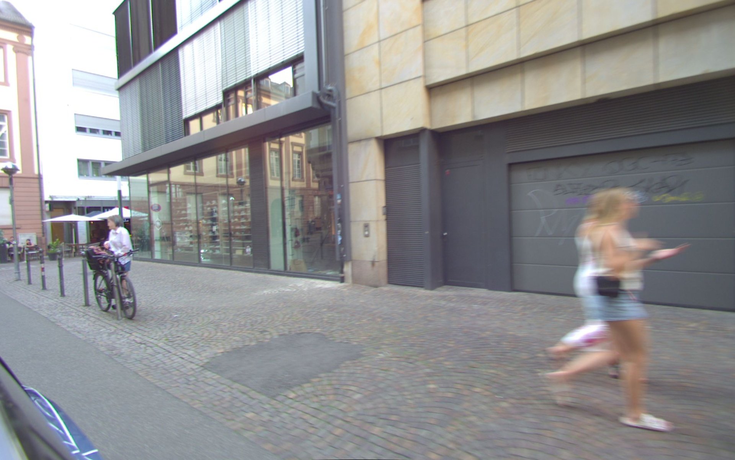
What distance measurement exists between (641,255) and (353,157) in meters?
6.35

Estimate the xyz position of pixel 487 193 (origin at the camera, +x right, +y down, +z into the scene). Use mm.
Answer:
(2354, -652, 7180)

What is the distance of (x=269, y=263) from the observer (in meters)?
10.6

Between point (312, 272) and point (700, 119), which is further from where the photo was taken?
point (312, 272)

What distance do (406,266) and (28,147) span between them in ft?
87.2

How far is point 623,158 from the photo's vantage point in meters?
5.89

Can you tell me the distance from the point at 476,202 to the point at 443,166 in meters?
0.99

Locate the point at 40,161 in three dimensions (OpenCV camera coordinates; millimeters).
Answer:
(-19821, -3995, 23590)

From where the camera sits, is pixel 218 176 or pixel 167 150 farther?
pixel 218 176

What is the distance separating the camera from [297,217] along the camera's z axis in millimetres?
10662

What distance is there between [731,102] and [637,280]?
3.93 metres

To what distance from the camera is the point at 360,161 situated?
8.27m

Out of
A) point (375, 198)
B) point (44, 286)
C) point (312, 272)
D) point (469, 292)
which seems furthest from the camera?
point (44, 286)

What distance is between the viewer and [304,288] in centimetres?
830

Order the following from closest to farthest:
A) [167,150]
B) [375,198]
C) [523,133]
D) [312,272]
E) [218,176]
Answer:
[523,133], [375,198], [312,272], [167,150], [218,176]

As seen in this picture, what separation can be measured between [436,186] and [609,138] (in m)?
2.99

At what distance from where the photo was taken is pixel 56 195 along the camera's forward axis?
24.1m

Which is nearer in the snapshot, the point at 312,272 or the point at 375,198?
the point at 375,198

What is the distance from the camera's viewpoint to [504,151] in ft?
22.8

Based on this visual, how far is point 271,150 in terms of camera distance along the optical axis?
10.8 meters

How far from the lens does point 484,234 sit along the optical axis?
7254mm

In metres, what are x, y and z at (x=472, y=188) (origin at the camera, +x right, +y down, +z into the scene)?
(2.13, -0.75, 7.37)

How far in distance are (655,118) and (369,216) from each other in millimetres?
5041
